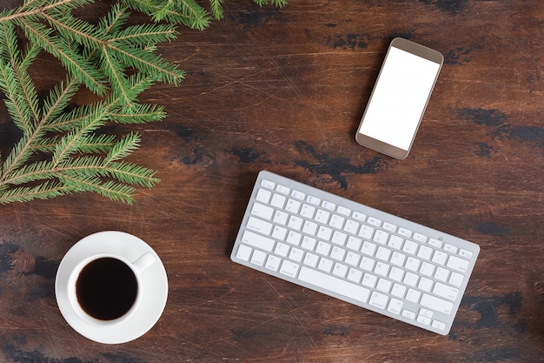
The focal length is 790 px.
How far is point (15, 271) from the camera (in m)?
0.969
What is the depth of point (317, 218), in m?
0.958
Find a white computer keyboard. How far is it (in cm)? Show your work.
Location: (354, 252)
Opposite edges: (244, 214), (463, 291)
Size in the image = sqrt((463 - 244)^2 + (291 - 214)^2) = 232 px
True size: about 28.2 cm
Depth = focal length * true size / size in the image = 790 * 28.2 / 232 = 96.0 cm
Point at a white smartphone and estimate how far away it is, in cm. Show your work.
Location: (399, 97)
Opposite edges: (379, 151), (420, 44)
Size in the image = sqrt((420 - 379)^2 + (151 - 44)^2) = 115 px
True size: about 13.9 cm
Depth = focal length * true size / size in the image = 790 * 13.9 / 115 = 95.5 cm
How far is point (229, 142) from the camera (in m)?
0.967
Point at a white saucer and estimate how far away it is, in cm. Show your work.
Location: (147, 286)
Opposite edges: (85, 237), (143, 333)
Size in the image = sqrt((143 - 85)^2 + (333 - 237)^2) = 112 px
True size: about 13.6 cm
Depth = focal length * true size / size in the image = 790 * 13.6 / 112 = 95.9 cm
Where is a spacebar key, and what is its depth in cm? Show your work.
Location: (334, 285)
Opposite edges: (300, 272), (368, 297)
Size in the image = sqrt((368 - 300)^2 + (297 - 272)^2) = 72 px
True size: about 8.8 cm
Depth = focal length * true size / size in the image = 790 * 8.8 / 72 = 96.6 cm
